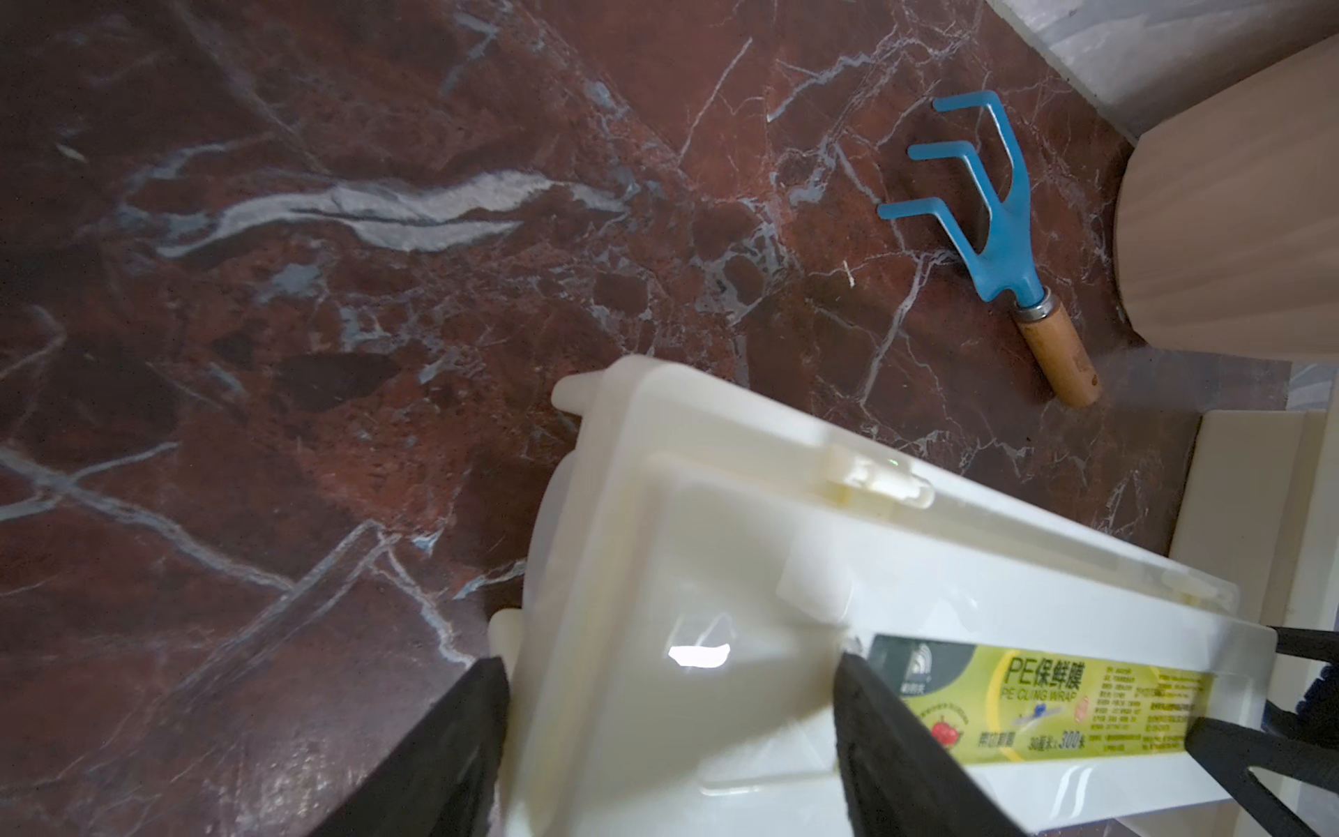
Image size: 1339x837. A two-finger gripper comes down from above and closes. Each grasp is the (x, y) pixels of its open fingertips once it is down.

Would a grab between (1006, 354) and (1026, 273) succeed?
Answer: Yes

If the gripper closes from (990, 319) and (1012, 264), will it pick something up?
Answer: Yes

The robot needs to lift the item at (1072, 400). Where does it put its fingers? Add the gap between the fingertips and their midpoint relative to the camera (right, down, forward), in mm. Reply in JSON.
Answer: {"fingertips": [[988, 312], [992, 143]], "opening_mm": 84, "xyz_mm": [175, -95, 254]}

